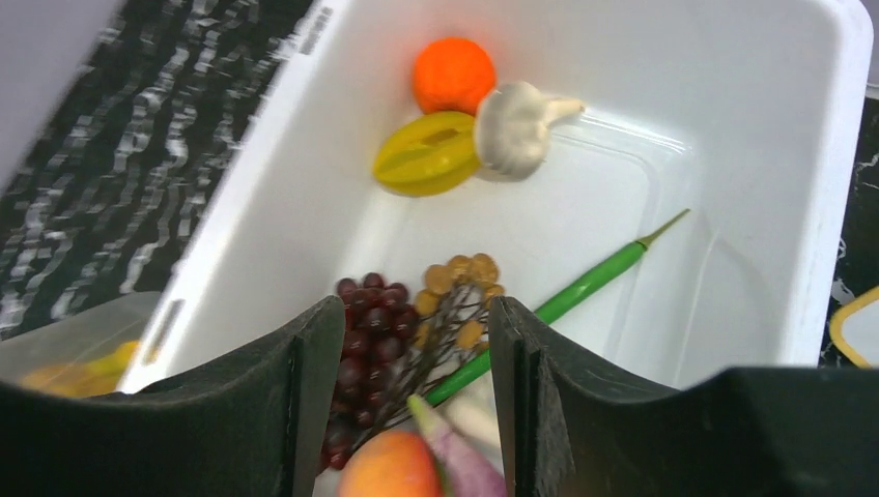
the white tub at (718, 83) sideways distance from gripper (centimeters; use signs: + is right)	21.3
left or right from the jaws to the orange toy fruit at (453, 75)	right
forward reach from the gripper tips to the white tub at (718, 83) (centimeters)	21.3
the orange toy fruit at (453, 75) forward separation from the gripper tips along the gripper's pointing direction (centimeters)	25.8
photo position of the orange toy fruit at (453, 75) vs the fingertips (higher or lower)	higher
